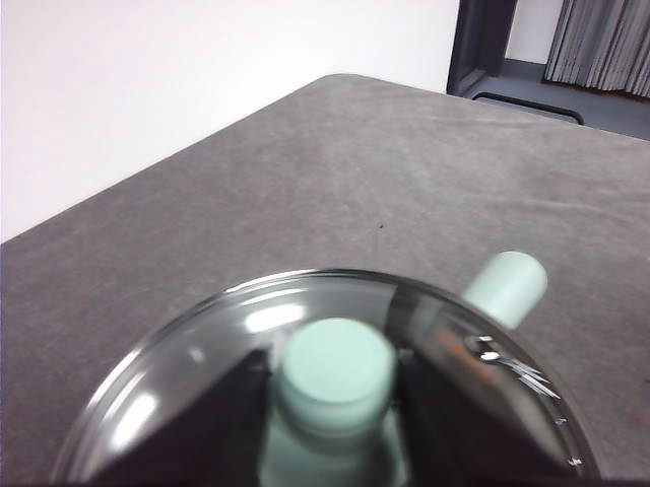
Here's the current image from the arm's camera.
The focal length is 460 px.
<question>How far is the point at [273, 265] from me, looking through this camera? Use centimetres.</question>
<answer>around 42.0cm</answer>
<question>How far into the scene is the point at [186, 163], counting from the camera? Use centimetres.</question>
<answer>around 56.2cm</answer>
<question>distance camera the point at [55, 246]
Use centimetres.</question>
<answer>around 43.9cm</answer>
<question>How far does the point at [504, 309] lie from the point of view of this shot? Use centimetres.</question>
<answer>around 22.8cm</answer>
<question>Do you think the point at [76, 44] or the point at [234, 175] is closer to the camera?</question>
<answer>the point at [76, 44]</answer>
